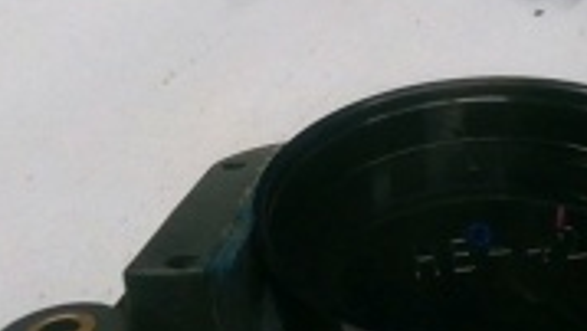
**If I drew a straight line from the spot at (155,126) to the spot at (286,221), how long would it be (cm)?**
About 12.4 centimeters

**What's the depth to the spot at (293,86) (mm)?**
About 209 millimeters

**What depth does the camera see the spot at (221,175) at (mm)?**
About 103 millimeters

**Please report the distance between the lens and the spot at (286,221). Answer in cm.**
About 9.6 centimeters

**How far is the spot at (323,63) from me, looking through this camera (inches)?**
About 8.4 inches

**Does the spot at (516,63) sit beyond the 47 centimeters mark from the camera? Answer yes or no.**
No

